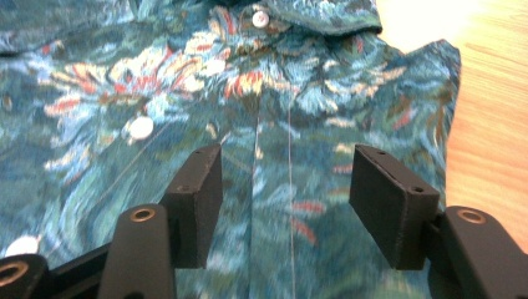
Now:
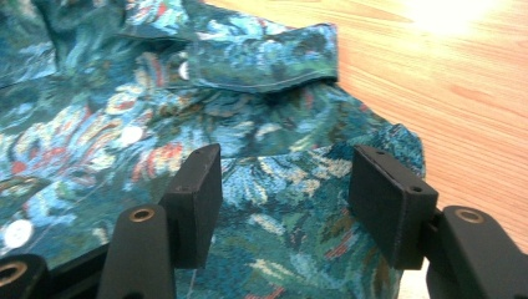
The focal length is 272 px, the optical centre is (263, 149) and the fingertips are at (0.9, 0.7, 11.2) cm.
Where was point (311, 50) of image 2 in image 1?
[360, 8]
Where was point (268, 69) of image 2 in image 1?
[328, 20]
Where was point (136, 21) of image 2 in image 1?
out of view
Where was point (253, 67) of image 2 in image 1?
[317, 17]
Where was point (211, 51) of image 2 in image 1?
[282, 4]
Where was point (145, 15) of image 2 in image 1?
out of view
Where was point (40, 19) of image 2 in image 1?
out of view
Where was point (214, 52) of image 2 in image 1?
[285, 5]
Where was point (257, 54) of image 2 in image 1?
[318, 8]
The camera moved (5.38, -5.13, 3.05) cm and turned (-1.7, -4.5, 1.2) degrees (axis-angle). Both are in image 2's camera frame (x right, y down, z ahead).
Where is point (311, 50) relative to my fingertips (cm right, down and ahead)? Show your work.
In image 1: (360, 8)
Lens distortion: small
Without the rotation = (360, 8) rotated by (1.7, 4.5, -1.2) degrees = (383, -9)
Parallax in x = 383 - 311 = 72 px
Pixels from centre = 383 - 263 = 120 px
Depth = (focal length · move right - pixels from centre · move ahead) / parallax = (272 · 5.38 - 120 · 3.05) / 72 = (1463.36 - 366) / 72 = 1097.36 / 72 = 15.2 cm
Right of the camera = (x - centre x) · depth / focal length = (311 - 263) · 15.2 / 272 = 2.7 cm
Down from the camera = (y - centre y) · depth / focal length = (50 - 149) · 15.2 / 272 = -5.5 cm
From the fingertips = (right, down, depth) - fingertips = (2.7, -5.5, 15.2) - (0.9, 0.7, 11.2) = (1.8, -6.2, 4.0) cm
Between the fingers? no
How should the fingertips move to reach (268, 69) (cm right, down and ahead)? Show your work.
In image 1: (328, 20)
Lens distortion: small
Without the rotation = (328, 20) rotated by (1.7, 4.5, -1.2) degrees = (349, 5)
Parallax in x = 349 - 268 = 81 px
Pixels from centre = 349 - 263 = 86 px
Depth = (focal length · move right - pixels from centre · move ahead) / parallax = (272 · 5.38 - 86 · 3.05) / 81 = (1463.36 - 262.3) / 81 = 1201.06 / 81 = 14.8 cm
Right of the camera = (x - centre x) · depth / focal length = (268 - 263) · 14.8 / 272 = 0.3 cm
Down from the camera = (y - centre y) · depth / focal length = (69 - 149) · 14.8 / 272 = -4.4 cm
From the fingertips = (right, down, depth) - fingertips = (0.3, -4.4, 14.8) - (0.9, 0.7, 11.2) = (-0.6, -5.1, 3.6) cm
Between the fingers? no
